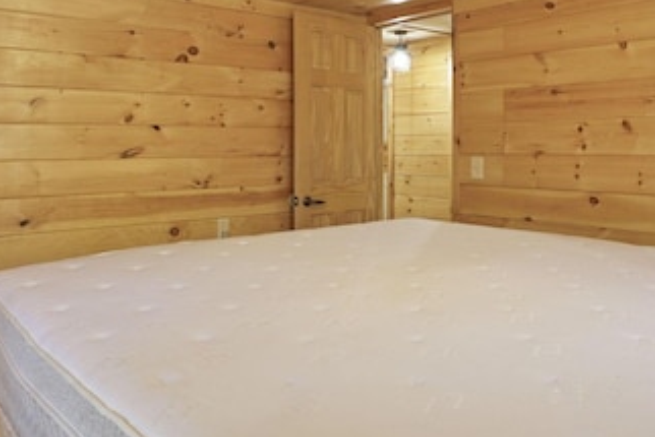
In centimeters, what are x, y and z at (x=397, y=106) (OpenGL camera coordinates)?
(64, 104, -567)

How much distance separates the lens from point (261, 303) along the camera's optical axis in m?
1.56

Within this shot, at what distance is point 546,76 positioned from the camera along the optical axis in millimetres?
2955

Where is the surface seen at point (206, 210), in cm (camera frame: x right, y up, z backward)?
(-64, 5, -327)

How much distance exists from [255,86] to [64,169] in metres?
1.12

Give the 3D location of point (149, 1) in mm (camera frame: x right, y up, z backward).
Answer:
(-878, 1075, -2954)

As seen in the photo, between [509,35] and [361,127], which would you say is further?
[361,127]

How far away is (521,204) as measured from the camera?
3.10 m

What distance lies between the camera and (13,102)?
263 centimetres

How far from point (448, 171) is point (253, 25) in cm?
246

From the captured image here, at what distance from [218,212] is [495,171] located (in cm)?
146

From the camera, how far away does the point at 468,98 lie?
10.8 ft

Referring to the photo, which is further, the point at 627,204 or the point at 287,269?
the point at 627,204

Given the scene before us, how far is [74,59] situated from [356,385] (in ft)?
7.59

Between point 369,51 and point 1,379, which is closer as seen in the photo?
point 1,379

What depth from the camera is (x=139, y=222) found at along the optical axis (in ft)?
9.99

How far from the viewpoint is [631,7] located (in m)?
2.63

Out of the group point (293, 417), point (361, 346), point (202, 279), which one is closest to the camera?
point (293, 417)

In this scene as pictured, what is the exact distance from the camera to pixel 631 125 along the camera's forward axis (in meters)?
2.68

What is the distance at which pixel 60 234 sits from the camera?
111 inches

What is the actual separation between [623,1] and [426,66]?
278 cm

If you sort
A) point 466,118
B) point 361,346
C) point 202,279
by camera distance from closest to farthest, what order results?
point 361,346 < point 202,279 < point 466,118

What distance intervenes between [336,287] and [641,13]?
74.7 inches
